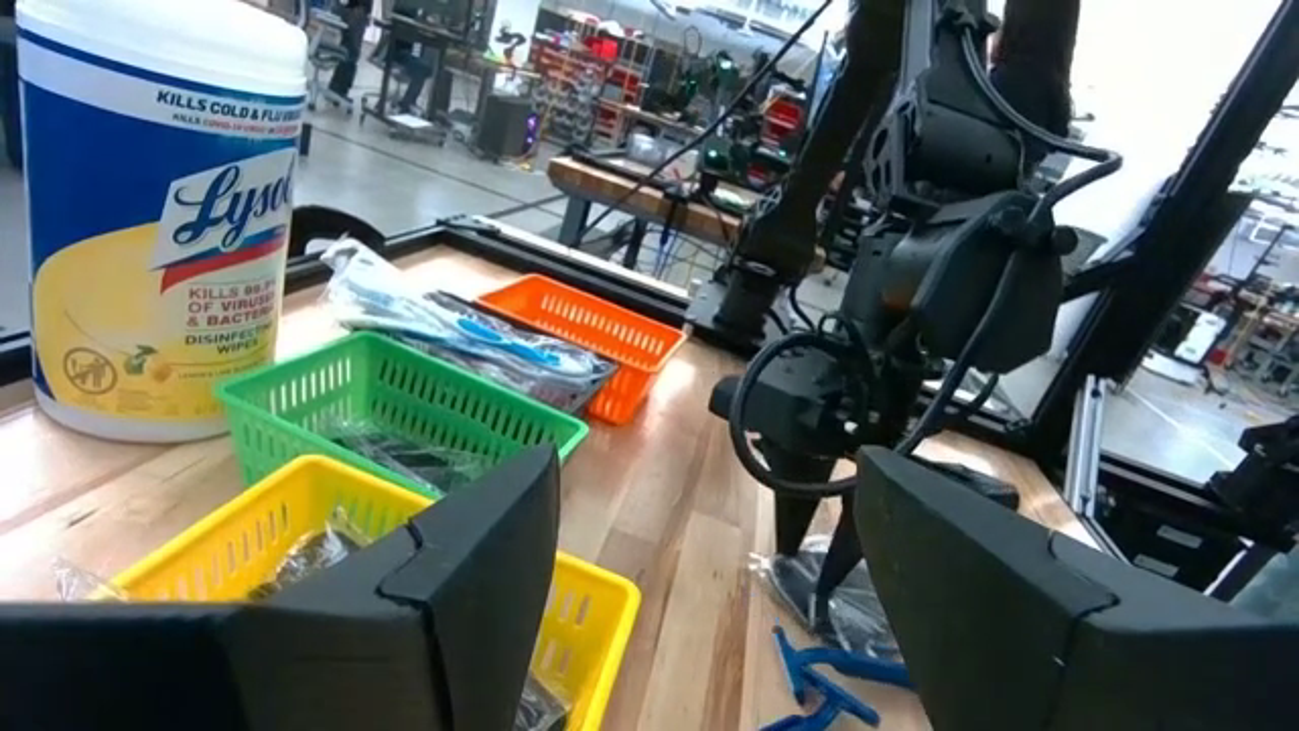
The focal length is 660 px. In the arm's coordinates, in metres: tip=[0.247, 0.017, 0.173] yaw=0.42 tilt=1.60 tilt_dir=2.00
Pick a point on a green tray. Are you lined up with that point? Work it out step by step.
Green tray: at (368, 378)
Spot straight below the gripper: below the picture
Gap right in the picture ≈ -0.151 m
Gap up in the picture ≈ 0.282 m
Picture right, in the arm's axes = (cos(yaw), sin(yaw)) = (cos(0.42), sin(0.42)) = (0.913, 0.408)
Picture up, in the arm's axes = (-sin(yaw), cos(yaw)) = (-0.408, 0.913)
Move = gap right × picture right + gap up × picture up = -0.151 × (0.913, 0.408) + 0.282 × (-0.408, 0.913) = (-0.253, 0.196) m
New position = tip + move = (0.247, 0.017) + (-0.253, 0.196) = (-0.006, 0.213) m
Distance to move = √((-0.253)² + 0.196²) = 0.320 m
Lined up (within 0.02 m)? 0.320 ≥ 0.02, so no
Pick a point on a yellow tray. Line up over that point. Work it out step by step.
Yellow tray: at (218, 559)
Spot straight below the gripper: below the picture
Gap right in the picture ≈ -0.131 m
Gap up in the picture ≈ 0.106 m
Picture right, in the arm's axes = (cos(yaw), sin(yaw)) = (cos(0.42), sin(0.42)) = (0.913, 0.408)
Picture up, in the arm's axes = (-sin(yaw), cos(yaw)) = (-0.408, 0.913)
Move = gap right × picture right + gap up × picture up = -0.131 × (0.913, 0.408) + 0.106 × (-0.408, 0.913) = (-0.163, 0.043) m
New position = tip + move = (0.247, 0.017) + (-0.163, 0.043) = (0.084, 0.060) m
Distance to move = √((-0.163)² + 0.043²) = 0.169 m
Lined up to begin with (within 0.02 m)? 0.169 ≥ 0.02, so no
